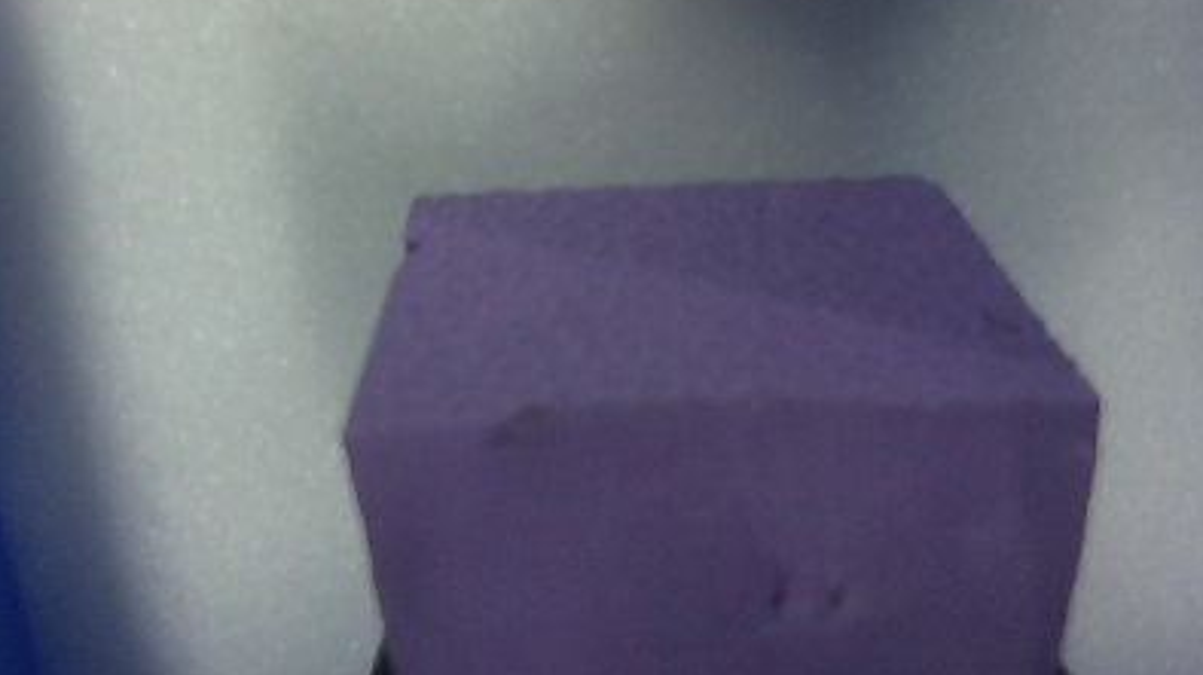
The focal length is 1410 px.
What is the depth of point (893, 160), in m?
0.174
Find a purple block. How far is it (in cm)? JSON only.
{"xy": [722, 490], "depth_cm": 11.2}
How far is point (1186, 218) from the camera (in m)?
0.178
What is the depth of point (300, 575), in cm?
18.5
